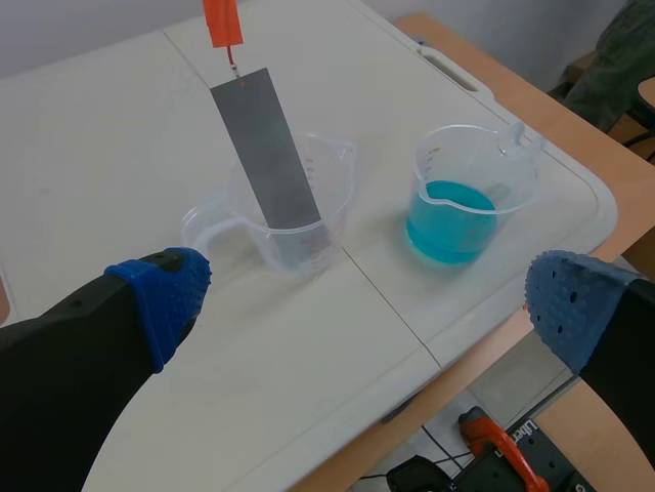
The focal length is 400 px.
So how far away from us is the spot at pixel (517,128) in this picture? Approx. 32.4 cm
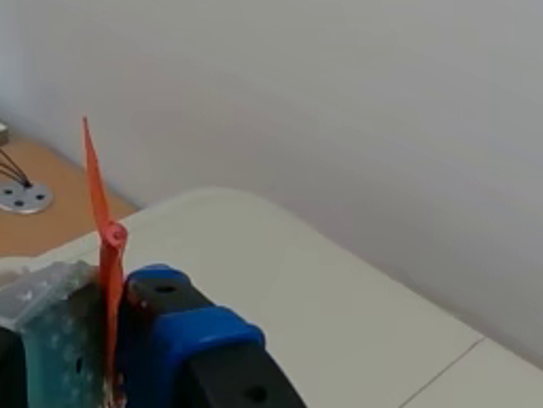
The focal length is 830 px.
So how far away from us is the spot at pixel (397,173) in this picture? Approx. 80.6 cm
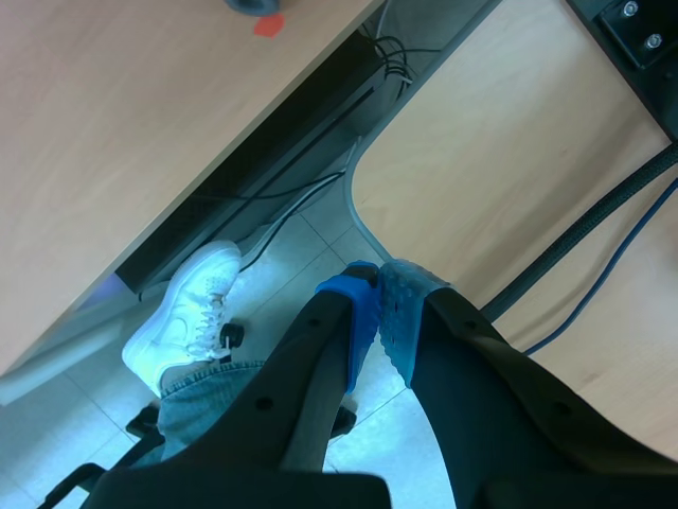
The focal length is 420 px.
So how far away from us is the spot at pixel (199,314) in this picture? Approx. 65.4 cm
